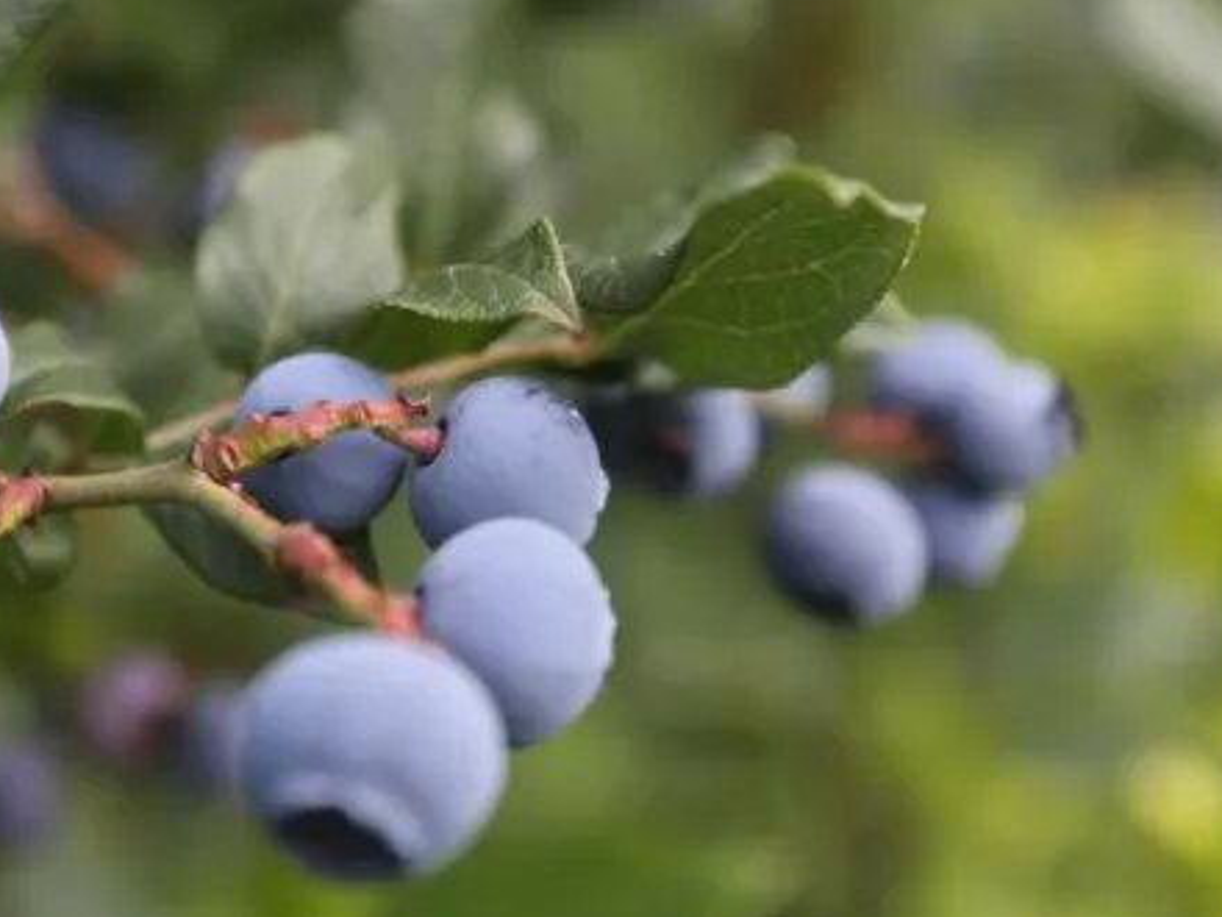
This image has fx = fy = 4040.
[INFO] pixel <648, 293> depth (from camera): 0.27 m
[INFO] distance camera to the blueberry at pixel <373, 757>: 0.24 m
[INFO] depth of pixel <998, 821>: 0.51 m
[INFO] pixel <381, 796> distance to camera: 0.24 m
[INFO] d(pixel <381, 796>, pixel <998, 821>): 0.27 m
[INFO] camera range to pixel <912, 440>: 0.31 m
